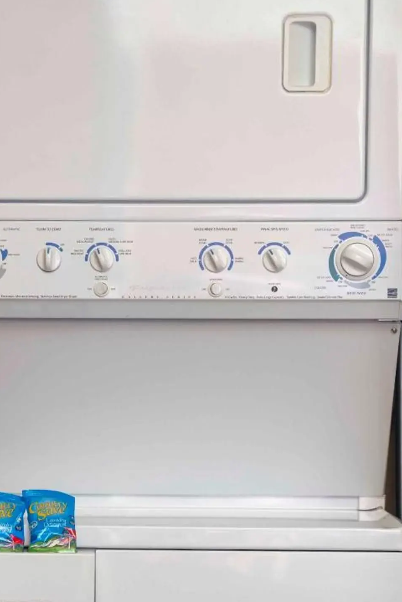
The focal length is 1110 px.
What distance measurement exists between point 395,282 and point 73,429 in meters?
0.59

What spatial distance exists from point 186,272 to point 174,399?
227mm

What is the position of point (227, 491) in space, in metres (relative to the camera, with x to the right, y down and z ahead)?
(0.05, 0.33, 1.90)

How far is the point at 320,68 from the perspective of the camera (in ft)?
6.05

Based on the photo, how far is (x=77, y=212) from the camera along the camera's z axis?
1.82 metres

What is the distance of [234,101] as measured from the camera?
1.84m

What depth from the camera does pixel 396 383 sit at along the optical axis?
7.59ft

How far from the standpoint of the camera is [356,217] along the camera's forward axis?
1.83 metres

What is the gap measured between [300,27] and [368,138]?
21cm

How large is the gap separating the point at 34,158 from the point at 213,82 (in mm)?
314

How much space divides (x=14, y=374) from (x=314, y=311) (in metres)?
0.52

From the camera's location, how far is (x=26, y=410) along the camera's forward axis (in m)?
1.88

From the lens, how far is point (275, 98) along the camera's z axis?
1.84 m

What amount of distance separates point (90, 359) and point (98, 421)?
11 cm

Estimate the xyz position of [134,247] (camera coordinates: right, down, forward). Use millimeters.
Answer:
(-109, -87, 1818)

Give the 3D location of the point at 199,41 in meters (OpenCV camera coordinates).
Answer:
(0.00, -0.42, 1.85)

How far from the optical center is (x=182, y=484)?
1896mm

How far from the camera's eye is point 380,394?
6.20 feet
